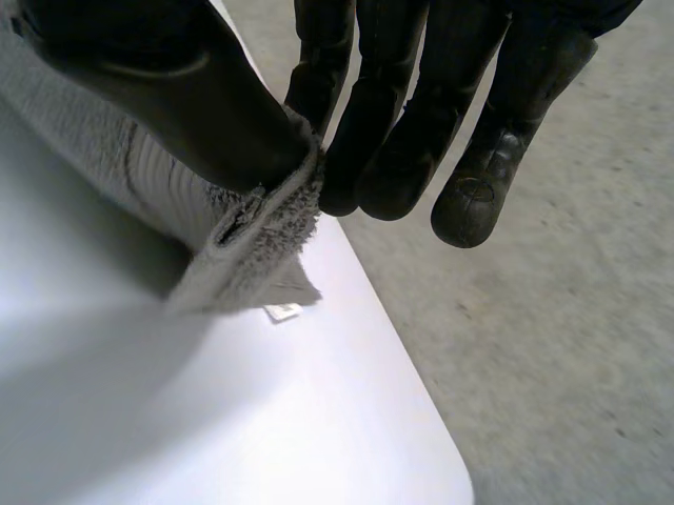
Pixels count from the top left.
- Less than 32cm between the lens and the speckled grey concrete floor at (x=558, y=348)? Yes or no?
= no
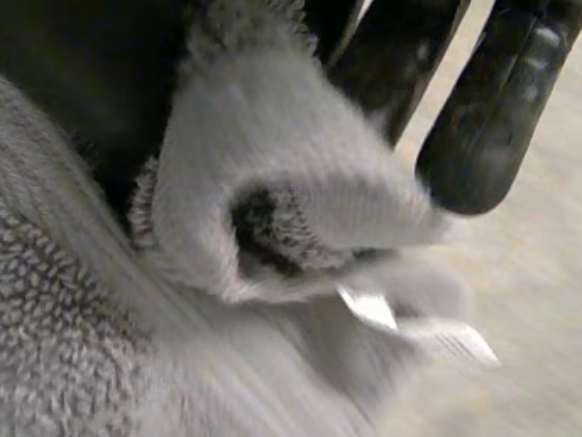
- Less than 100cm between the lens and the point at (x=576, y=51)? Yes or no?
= yes
